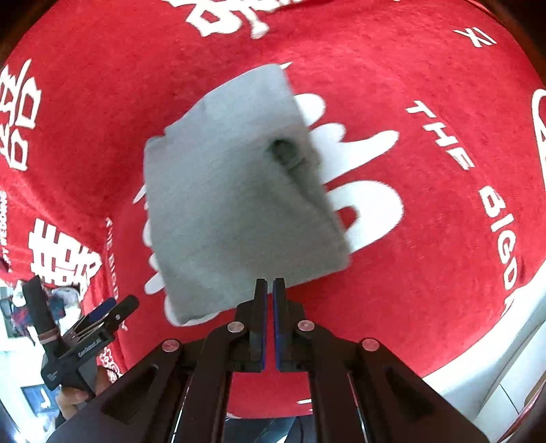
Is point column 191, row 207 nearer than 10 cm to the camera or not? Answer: No
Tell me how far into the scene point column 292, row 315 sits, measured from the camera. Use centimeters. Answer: Approximately 8.8 cm
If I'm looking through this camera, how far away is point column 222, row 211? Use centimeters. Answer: Approximately 21.7 cm
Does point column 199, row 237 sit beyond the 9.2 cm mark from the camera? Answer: Yes
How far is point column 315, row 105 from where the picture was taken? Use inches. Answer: Approximately 8.5 in
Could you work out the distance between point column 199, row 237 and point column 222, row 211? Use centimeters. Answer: Approximately 4.1 cm
